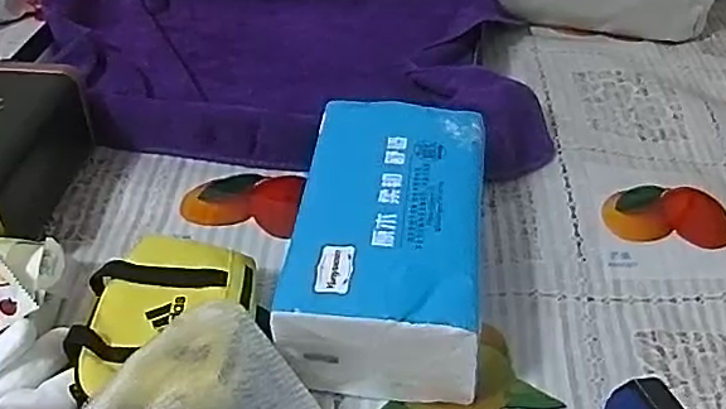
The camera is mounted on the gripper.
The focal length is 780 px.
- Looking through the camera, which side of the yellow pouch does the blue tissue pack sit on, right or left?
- right
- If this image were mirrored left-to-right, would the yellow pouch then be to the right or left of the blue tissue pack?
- right
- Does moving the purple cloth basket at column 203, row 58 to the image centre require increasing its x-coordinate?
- yes
